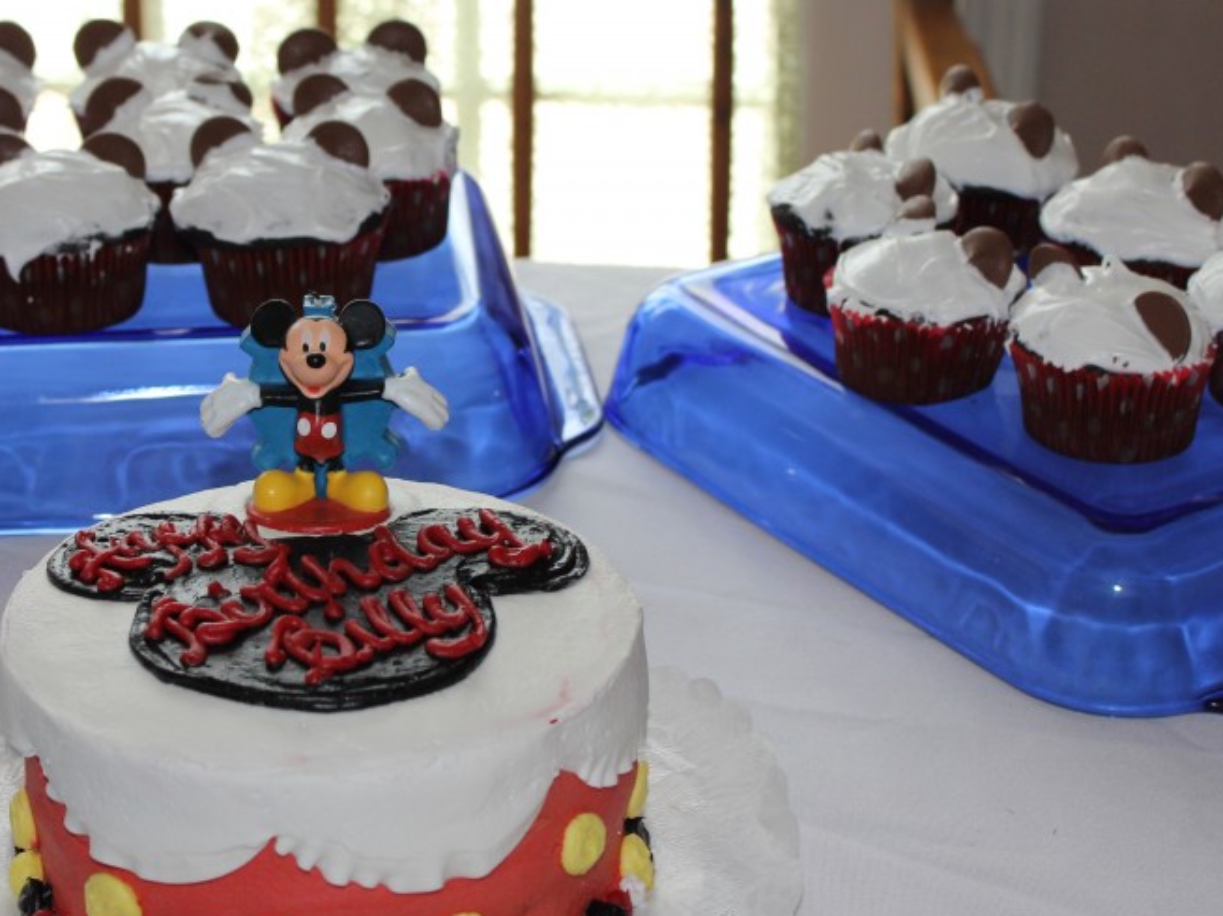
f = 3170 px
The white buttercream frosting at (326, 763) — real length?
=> ~0.154 metres.
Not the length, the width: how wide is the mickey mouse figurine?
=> ~0.064 metres.
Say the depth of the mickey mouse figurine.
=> ~0.847 metres.
